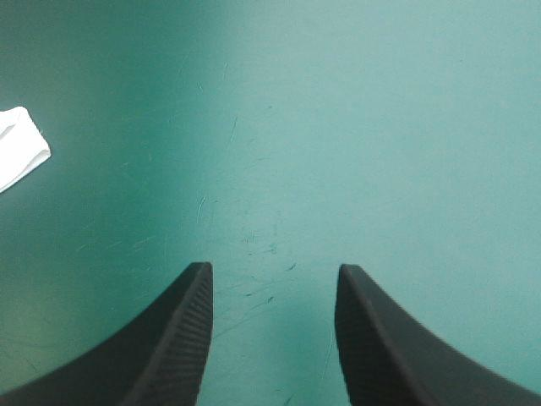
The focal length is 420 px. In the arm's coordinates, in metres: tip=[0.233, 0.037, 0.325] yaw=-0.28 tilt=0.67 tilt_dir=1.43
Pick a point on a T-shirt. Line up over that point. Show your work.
T-shirt: at (19, 156)
Spot straight below the gripper: (298, 306)
Error right in the picture ≈ -0.265 m
Error up in the picture ≈ 0.132 m
Picture right, in the arm's axes = (cos(yaw), sin(yaw)) = (cos(-0.28), sin(-0.28)) = (0.961, -0.276)
Picture up, in the arm's axes = (-sin(yaw), cos(yaw)) = (0.276, 0.961)
Move = error right · picture right + error up · picture up = -0.265 · (0.961, -0.276) + 0.132 · (0.276, 0.961) = (-0.218, 0.200) m
Target = tip + move = (0.233, 0.037) + (-0.218, 0.200) = (0.015, 0.237) m
Length of the move = √((-0.218)² + 0.200²) = 0.296 m
Lined up to begin with (within 0.02 m)? 0.296 ≥ 0.02, so no
